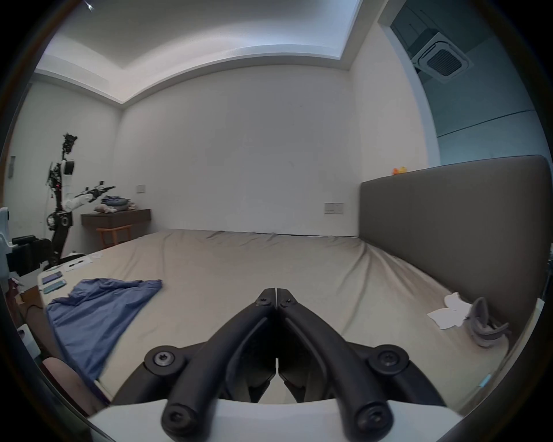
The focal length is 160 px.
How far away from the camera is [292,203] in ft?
4.781

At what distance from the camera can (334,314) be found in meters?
0.410

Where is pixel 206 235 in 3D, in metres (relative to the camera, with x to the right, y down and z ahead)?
(-0.619, 0.122, 1.353)

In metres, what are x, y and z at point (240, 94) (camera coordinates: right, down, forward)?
(-0.369, -1.310, 1.333)

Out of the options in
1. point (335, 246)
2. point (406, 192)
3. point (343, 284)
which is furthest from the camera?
point (335, 246)

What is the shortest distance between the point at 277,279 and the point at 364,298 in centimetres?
34.4

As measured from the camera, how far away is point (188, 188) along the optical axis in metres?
1.498

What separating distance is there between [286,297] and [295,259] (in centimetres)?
79.3

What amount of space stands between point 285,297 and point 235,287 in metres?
0.540

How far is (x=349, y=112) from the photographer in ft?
4.250

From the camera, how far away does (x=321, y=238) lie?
1.356m

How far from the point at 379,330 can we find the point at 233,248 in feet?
3.014

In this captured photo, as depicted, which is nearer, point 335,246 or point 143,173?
point 335,246

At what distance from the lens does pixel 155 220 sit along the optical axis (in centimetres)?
157.7

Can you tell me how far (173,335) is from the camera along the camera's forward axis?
0.955 feet

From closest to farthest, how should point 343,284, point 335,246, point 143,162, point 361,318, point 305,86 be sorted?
point 361,318, point 343,284, point 335,246, point 305,86, point 143,162

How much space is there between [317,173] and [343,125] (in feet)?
1.904

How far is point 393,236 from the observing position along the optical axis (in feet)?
2.730

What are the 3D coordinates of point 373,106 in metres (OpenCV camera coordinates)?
(0.809, -0.953, 0.978)

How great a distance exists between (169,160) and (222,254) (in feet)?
4.370

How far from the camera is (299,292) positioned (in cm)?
54.3

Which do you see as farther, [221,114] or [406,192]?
[221,114]

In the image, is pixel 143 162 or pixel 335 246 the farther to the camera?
pixel 143 162
